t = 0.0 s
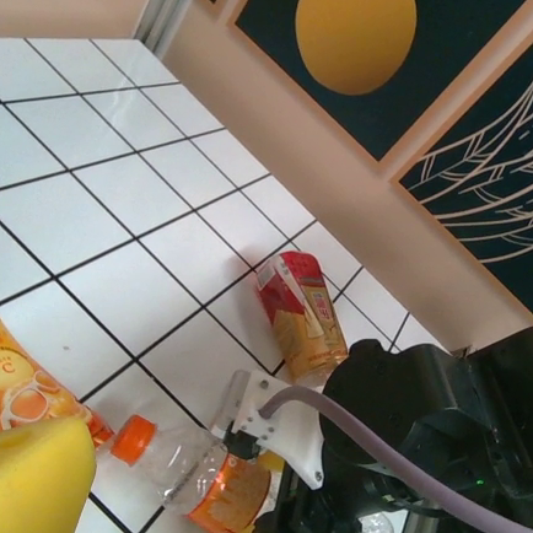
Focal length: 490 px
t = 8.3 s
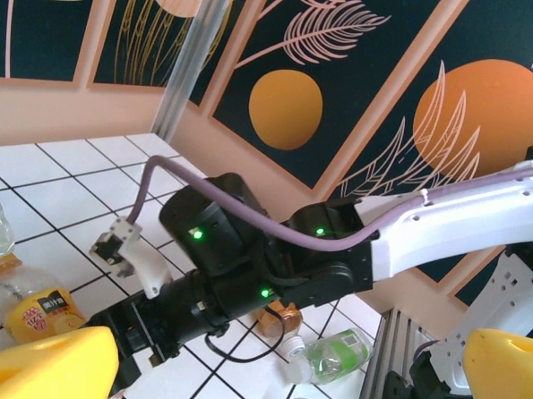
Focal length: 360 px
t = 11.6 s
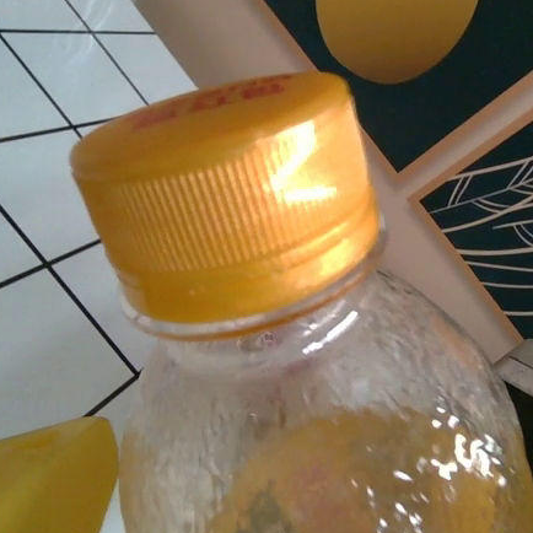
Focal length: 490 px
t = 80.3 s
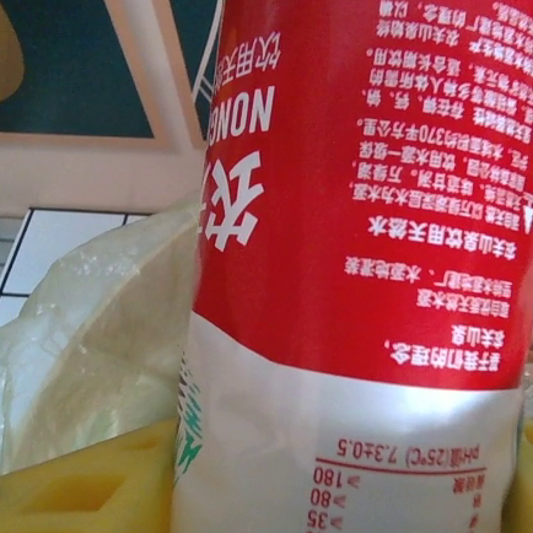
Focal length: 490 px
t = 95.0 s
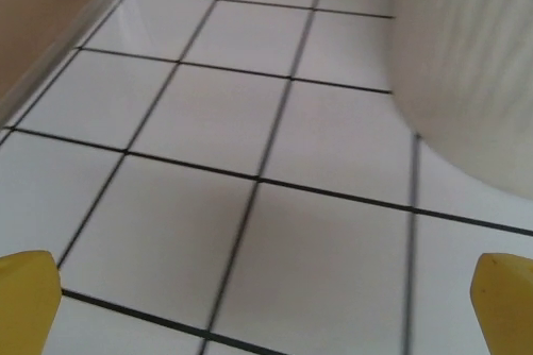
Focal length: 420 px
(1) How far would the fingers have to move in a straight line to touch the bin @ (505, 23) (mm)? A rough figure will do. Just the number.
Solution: 174
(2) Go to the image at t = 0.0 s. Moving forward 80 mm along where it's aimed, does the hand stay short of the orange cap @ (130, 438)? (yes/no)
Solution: Yes.
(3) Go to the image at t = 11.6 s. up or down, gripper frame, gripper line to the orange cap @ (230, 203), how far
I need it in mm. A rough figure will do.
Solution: up: 50
